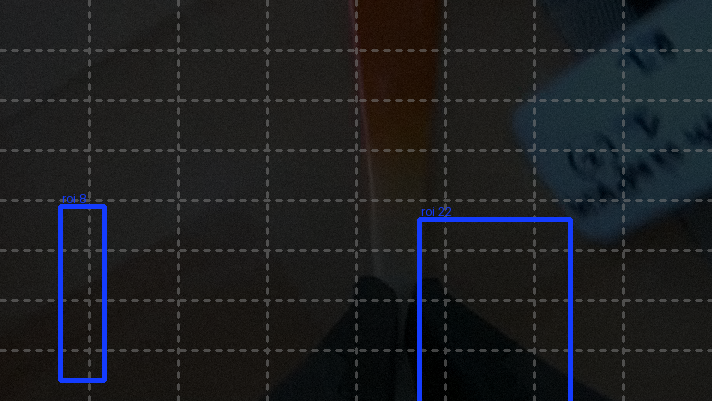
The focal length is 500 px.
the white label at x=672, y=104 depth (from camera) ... 10.0 cm
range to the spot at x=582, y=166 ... 11.0 cm
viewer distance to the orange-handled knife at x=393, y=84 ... 11.3 cm
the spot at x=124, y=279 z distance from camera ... 11.4 cm
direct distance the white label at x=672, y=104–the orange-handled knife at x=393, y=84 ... 5.7 cm
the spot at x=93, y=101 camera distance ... 11.9 cm
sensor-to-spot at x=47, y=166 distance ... 11.7 cm
